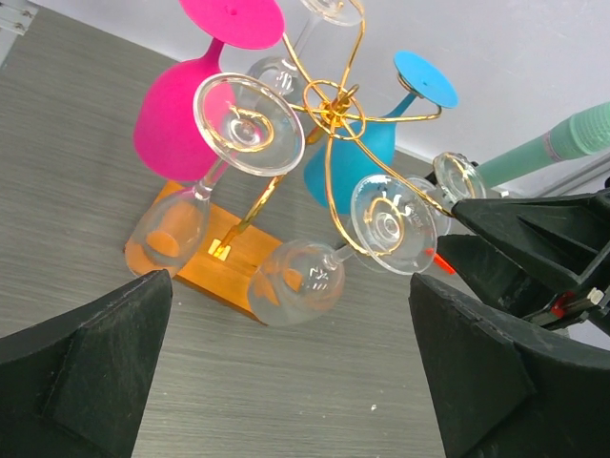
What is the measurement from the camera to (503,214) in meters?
0.253

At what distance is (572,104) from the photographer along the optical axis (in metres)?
0.788

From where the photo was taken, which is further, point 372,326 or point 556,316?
point 372,326

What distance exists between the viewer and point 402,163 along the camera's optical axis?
0.863 m

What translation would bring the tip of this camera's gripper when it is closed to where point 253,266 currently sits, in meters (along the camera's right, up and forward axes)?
(-0.065, -0.033, 0.416)

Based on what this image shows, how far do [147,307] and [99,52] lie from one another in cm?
64.2

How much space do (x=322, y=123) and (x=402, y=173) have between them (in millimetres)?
565

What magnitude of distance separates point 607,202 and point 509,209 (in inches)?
2.11

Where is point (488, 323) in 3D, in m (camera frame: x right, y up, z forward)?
(0.042, -0.022, 0.096)

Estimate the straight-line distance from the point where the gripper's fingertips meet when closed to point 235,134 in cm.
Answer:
11.5

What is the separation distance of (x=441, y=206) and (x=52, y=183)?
1.525 feet

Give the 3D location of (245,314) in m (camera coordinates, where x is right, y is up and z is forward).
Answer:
(-0.079, -0.113, 0.543)

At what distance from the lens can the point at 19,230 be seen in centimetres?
46.6

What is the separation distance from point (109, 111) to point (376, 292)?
19.50 inches

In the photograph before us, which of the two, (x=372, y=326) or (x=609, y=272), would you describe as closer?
(x=609, y=272)

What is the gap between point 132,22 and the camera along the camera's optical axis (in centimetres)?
65.2

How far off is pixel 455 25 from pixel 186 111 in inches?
20.70

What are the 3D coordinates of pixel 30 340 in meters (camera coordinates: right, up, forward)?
(-0.056, -0.023, 0.083)

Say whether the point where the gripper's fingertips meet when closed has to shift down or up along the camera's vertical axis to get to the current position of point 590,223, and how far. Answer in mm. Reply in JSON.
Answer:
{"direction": "up", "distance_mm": 22}

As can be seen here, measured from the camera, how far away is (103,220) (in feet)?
1.694

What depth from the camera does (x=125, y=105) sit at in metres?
0.605

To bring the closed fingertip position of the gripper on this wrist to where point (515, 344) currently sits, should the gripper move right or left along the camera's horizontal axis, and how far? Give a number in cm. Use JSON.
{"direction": "right", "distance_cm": 4.8}

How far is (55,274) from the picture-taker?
46.4 centimetres

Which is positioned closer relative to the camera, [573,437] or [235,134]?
[573,437]

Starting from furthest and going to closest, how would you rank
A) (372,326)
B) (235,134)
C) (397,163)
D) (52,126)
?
(397,163), (372,326), (52,126), (235,134)

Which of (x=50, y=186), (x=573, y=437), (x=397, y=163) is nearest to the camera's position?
(x=573, y=437)

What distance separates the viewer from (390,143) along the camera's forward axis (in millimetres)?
427
